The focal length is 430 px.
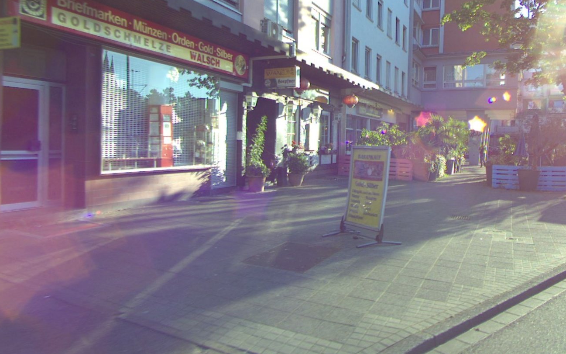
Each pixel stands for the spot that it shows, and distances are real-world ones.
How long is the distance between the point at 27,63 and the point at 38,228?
3710mm

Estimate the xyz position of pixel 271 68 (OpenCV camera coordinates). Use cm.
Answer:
(-32, -297, 1218)

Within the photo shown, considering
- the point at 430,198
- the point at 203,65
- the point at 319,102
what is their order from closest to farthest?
the point at 203,65
the point at 430,198
the point at 319,102

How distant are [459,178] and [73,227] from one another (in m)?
14.6

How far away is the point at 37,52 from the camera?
328 inches

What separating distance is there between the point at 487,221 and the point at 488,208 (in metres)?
1.66

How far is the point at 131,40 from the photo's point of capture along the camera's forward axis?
8053mm

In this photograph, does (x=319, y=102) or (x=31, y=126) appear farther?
(x=319, y=102)

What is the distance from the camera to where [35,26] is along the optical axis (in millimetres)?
6541

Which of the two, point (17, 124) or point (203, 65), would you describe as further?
point (203, 65)

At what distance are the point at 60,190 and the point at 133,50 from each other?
9.13ft

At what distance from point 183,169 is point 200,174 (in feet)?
1.96

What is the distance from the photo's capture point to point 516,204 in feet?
34.6

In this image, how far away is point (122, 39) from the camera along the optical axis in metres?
7.90

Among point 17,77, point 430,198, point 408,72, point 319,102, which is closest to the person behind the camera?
point 17,77

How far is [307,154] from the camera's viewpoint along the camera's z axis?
1535 centimetres

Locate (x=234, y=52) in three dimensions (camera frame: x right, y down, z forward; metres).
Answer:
(-1.23, -3.05, 10.91)

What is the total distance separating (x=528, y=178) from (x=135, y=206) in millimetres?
12337

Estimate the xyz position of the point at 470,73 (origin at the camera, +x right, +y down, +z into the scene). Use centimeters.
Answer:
(1443, -765, 3232)

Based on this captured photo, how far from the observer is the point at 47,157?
772cm

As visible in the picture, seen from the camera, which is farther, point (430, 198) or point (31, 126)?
point (430, 198)

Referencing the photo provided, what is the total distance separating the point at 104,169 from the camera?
781cm

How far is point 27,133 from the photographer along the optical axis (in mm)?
7410
